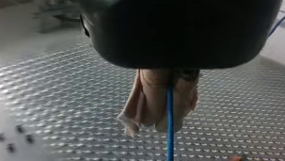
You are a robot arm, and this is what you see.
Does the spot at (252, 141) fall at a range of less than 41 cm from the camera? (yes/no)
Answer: no
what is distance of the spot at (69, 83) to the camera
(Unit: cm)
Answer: 59.9 cm from the camera.
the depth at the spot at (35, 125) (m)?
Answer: I'd estimate 0.476 m.
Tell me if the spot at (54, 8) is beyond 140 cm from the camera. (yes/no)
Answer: yes
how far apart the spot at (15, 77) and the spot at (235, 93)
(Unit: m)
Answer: My estimate is 0.477 m.
